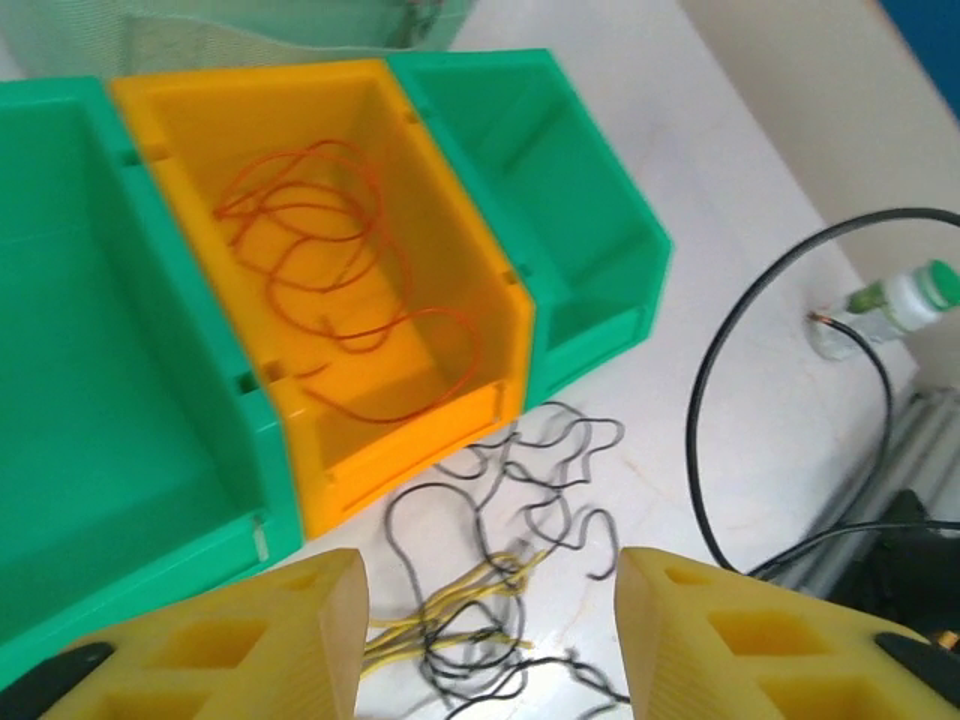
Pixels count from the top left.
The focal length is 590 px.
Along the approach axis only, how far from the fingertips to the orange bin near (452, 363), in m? Approx. 0.21 m.
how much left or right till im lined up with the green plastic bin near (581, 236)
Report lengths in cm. Around 6 cm right.
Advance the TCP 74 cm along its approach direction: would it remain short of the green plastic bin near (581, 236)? nope
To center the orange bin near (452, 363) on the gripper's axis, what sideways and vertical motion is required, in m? To center the orange bin near (452, 363) on the tool axis, the gripper moves 0.02 m left and 0.06 m down.
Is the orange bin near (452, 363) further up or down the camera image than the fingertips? The orange bin near (452, 363) is further up in the camera image.
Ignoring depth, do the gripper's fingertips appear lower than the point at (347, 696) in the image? Nope.
